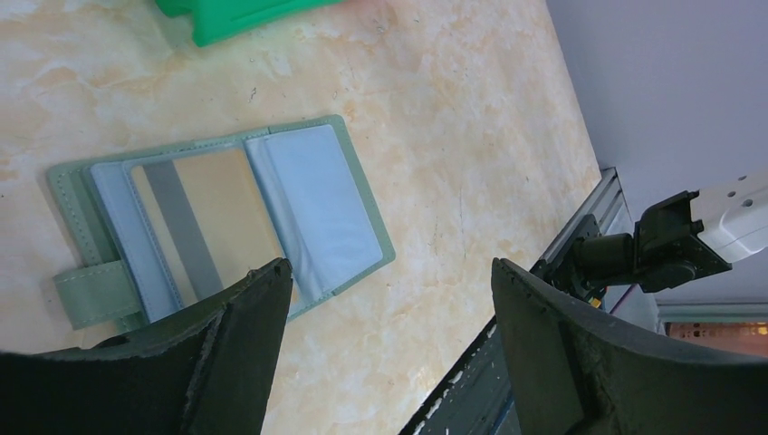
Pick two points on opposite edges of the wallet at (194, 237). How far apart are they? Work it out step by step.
True size ≈ 15.7 cm
Opposite edges: (83, 258), (376, 205)
Size in pixels = √((376 - 83)² + (258 - 205)²) = 298 px
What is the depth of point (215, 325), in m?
0.085
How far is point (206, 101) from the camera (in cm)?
20.1
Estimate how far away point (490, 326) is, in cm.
35.1
